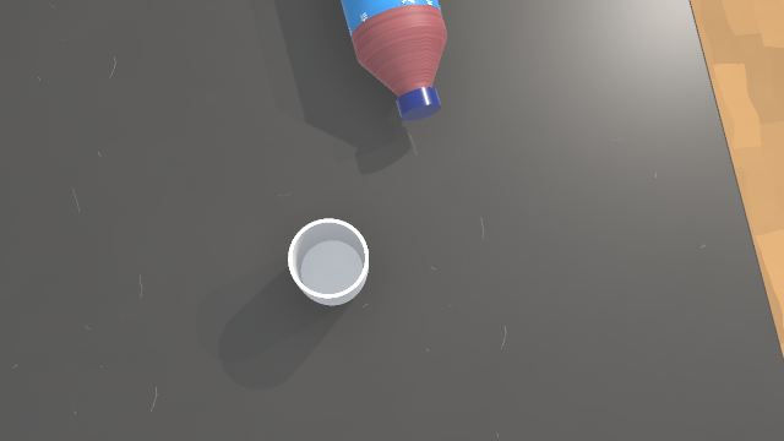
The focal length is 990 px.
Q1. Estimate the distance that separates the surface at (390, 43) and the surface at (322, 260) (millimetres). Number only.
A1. 162

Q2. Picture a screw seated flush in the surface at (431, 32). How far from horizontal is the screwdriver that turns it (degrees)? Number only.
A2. 41

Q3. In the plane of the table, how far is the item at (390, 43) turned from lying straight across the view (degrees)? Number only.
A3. 75

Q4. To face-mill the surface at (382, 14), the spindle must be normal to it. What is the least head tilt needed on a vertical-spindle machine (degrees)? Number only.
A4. 19

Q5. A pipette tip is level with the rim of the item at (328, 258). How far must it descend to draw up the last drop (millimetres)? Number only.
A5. 52

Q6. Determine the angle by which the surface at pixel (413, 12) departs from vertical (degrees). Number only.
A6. 72

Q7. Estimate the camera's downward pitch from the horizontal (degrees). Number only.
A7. 77

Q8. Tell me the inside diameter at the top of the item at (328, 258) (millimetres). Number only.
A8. 49

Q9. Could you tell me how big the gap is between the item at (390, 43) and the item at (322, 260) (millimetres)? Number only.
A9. 91

